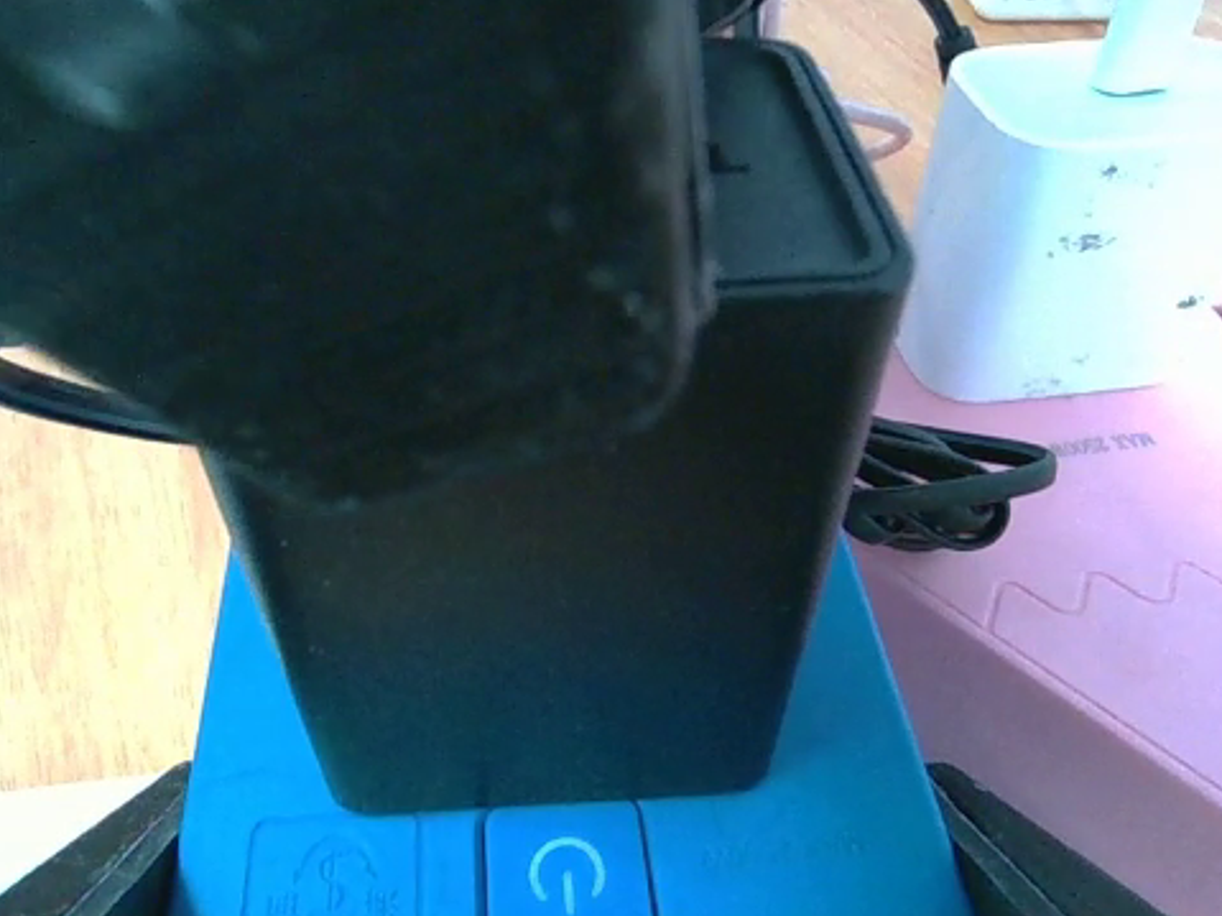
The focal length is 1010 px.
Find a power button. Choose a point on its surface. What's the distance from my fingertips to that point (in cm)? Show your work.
Where the fingertips would meet: pixel (565, 822), depth ≈ 9.5 cm
Power button: pixel (570, 881), depth ≈ 7.2 cm
Ahead = object depth - fingertip depth = 7.2 - 9.5 = -2.3 cm
Right of the fingertips ≈ 0.0 cm
Down from the fingertips ≈ -0.4 cm
Distance = √(ahead² + right² + down²) = √((-2.3)² + 0.0² + (-0.4)²) = 2.3 cm
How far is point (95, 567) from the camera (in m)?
0.203
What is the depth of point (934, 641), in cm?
12.5
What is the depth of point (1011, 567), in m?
0.127
